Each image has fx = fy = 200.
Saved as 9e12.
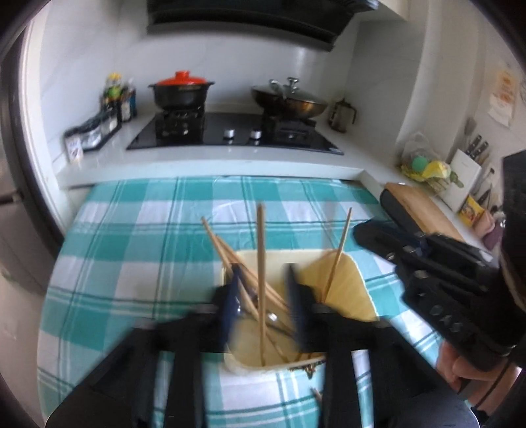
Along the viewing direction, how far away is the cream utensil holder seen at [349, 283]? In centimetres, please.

22.2cm.

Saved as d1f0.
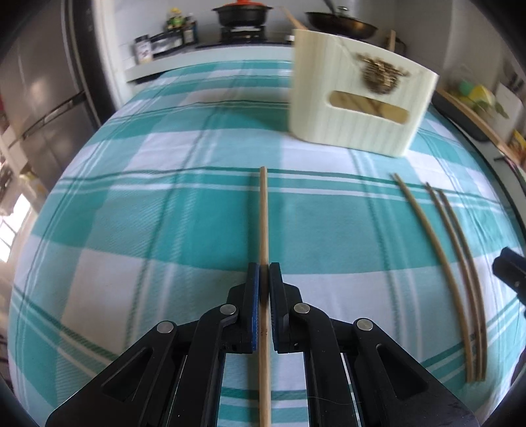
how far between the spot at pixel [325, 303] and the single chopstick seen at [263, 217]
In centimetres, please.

7.4cm.

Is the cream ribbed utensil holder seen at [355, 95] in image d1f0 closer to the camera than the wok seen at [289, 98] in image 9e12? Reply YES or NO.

YES.

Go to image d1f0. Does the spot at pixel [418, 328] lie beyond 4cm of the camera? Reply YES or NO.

YES.

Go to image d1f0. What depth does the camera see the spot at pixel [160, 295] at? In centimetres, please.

11.5cm.

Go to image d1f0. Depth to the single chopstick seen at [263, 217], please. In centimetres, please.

14.6cm.

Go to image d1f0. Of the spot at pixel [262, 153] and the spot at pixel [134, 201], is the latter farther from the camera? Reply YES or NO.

NO.

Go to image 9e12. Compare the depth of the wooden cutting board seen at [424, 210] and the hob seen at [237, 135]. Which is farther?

The hob.

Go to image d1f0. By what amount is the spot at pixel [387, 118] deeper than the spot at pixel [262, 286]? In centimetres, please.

5.9cm.

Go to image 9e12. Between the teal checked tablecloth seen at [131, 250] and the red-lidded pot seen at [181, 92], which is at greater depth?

The red-lidded pot.

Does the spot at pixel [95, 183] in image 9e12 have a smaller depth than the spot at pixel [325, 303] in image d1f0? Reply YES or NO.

NO.

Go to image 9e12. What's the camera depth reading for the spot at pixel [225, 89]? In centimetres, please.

84.9cm.

